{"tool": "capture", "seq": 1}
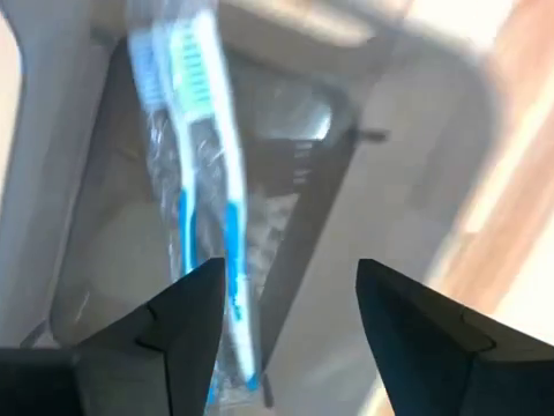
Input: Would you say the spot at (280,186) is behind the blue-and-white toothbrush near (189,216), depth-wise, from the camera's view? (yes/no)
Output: Yes
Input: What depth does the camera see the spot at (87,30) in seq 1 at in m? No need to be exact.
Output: Somewhere near 0.16 meters.
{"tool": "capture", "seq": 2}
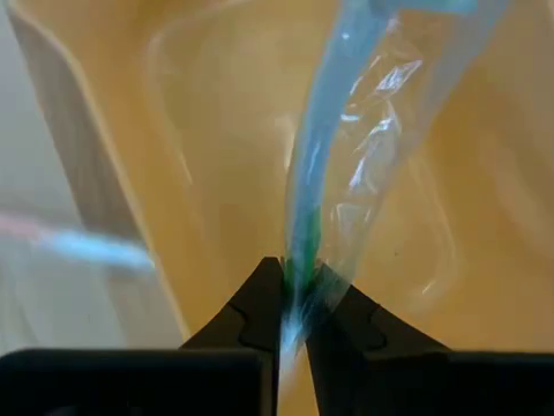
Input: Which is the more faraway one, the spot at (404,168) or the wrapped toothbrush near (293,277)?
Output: The spot at (404,168) is the farther one.
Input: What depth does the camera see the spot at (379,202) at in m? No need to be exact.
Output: The spot at (379,202) sits about 0.19 meters away.
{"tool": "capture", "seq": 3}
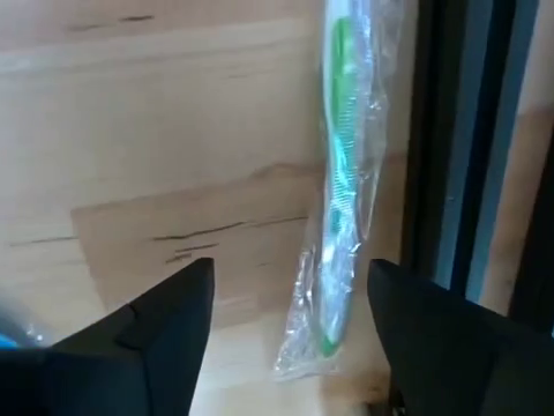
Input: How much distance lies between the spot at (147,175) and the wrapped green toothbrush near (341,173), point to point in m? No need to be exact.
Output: That's roughly 0.06 meters.
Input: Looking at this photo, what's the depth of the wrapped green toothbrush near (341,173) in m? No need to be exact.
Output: It's roughly 0.12 meters from the lens.
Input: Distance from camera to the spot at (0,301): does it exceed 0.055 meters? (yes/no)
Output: Yes
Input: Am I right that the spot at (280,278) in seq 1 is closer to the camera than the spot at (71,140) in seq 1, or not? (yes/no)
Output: No
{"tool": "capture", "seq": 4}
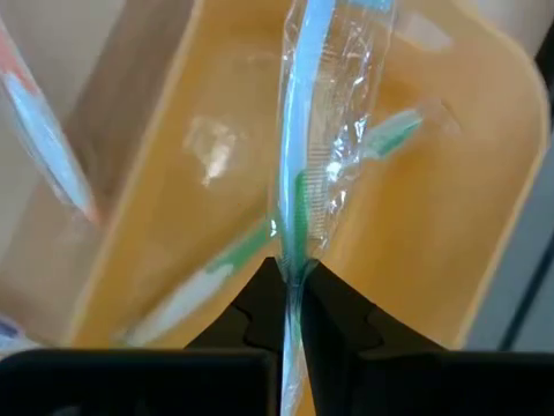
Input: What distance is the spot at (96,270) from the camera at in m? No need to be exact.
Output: 0.17 meters from the camera.
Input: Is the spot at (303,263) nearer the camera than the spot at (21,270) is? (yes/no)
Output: Yes
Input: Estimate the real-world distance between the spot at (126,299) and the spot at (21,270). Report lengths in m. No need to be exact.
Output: It comes to 0.05 meters.
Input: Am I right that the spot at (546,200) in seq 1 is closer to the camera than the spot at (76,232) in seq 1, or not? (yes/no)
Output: No
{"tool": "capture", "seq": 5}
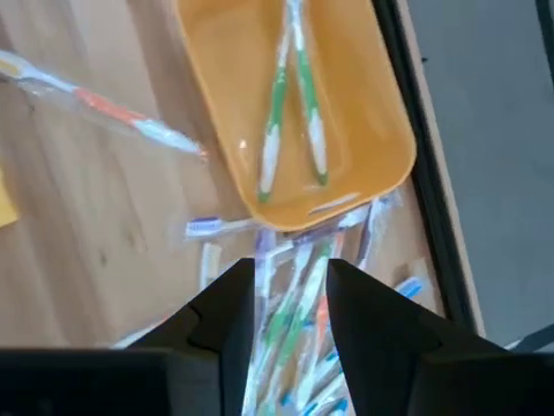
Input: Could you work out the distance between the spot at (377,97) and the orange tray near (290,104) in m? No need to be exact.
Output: My estimate is 0.08 meters.
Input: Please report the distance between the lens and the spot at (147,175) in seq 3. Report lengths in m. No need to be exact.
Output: The depth is 0.11 meters.
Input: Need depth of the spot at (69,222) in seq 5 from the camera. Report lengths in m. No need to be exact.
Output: About 0.30 meters from the camera.
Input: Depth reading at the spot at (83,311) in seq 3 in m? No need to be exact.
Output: Somewhere near 0.12 meters.
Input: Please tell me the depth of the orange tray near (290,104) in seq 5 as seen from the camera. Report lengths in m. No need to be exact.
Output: It's 0.35 meters away.
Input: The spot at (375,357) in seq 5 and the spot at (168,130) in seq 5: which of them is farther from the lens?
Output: The spot at (168,130) in seq 5, by depth.
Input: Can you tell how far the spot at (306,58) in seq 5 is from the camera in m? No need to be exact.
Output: Its depth is about 0.33 meters.
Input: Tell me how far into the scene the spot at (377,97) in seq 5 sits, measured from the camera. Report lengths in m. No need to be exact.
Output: Its depth is about 0.32 meters.
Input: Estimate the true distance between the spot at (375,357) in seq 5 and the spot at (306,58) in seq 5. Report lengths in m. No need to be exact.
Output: Around 0.30 meters, point to point.
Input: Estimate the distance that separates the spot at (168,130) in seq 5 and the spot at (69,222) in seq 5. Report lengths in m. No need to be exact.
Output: Approximately 0.11 meters.
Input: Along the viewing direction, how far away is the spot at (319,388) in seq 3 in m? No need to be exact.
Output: 0.16 meters.
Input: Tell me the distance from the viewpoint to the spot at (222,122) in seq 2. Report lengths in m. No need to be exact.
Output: About 0.18 meters.
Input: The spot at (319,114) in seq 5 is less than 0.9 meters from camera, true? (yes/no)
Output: Yes
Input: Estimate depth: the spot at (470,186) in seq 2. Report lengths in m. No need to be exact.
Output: It's 0.19 meters away.
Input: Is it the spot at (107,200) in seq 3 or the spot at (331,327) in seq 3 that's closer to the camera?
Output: The closer one is the spot at (107,200) in seq 3.
